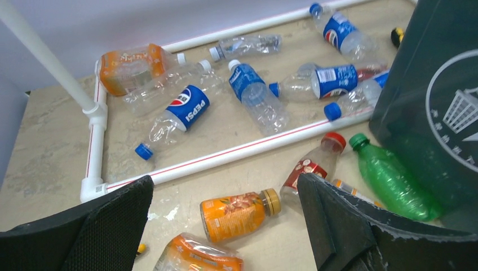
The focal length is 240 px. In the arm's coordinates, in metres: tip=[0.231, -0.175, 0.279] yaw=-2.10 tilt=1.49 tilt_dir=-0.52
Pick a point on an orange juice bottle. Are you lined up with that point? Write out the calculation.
Orange juice bottle: pixel (233, 214)
Where the gripper would land, going straight down: (254, 261)
Offset right in the picture ≈ -0.026 m
Offset up in the picture ≈ 0.050 m
Picture right, in the arm's axes = (cos(yaw), sin(yaw)) = (cos(-2.10), sin(-2.10)) = (-0.505, -0.863)
Picture up, in the arm's axes = (-sin(yaw), cos(yaw)) = (0.863, -0.505)
Move = offset right × picture right + offset up × picture up = -0.026 × (-0.505, -0.863) + 0.050 × (0.863, -0.505) = (0.056, -0.003) m
New position = tip + move = (0.231, -0.175) + (0.056, -0.003) = (0.287, -0.178) m
Distance to move = √(0.056² + (-0.003)²) = 0.056 m
Lined up (within 0.02 m)? 0.056 ≥ 0.02, so no
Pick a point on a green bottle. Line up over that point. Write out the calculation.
Green bottle: pixel (407, 200)
Where the gripper would land, going straight down: (254, 261)
Offset right in the picture ≈ 0.220 m
Offset up in the picture ≈ 0.062 m
Picture right, in the arm's axes = (cos(yaw), sin(yaw)) = (cos(-2.10), sin(-2.10)) = (-0.505, -0.863)
Picture up, in the arm's axes = (-sin(yaw), cos(yaw)) = (0.863, -0.505)
Move = offset right × picture right + offset up × picture up = 0.220 × (-0.505, -0.863) + 0.062 × (0.863, -0.505) = (-0.058, -0.221) m
New position = tip + move = (0.231, -0.175) + (-0.058, -0.221) = (0.173, -0.396) m
Distance to move = √((-0.058)² + (-0.221)²) = 0.228 m
Lined up to begin with (within 0.02 m)? 0.228 ≥ 0.02, so no
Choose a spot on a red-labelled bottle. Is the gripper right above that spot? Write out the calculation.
Red-labelled bottle: pixel (317, 163)
Where the gripper would land, going straight down: (254, 261)
Offset right in the picture ≈ 0.106 m
Offset up in the picture ≈ 0.127 m
Picture right, in the arm's axes = (cos(yaw), sin(yaw)) = (cos(-2.10), sin(-2.10)) = (-0.505, -0.863)
Picture up, in the arm's axes = (-sin(yaw), cos(yaw)) = (0.863, -0.505)
Move = offset right × picture right + offset up × picture up = 0.106 × (-0.505, -0.863) + 0.127 × (0.863, -0.505) = (0.056, -0.156) m
New position = tip + move = (0.231, -0.175) + (0.056, -0.156) = (0.287, -0.331) m
Distance to move = √(0.056² + (-0.156)²) = 0.166 m
Lined up (within 0.02 m)? 0.166 ≥ 0.02, so no
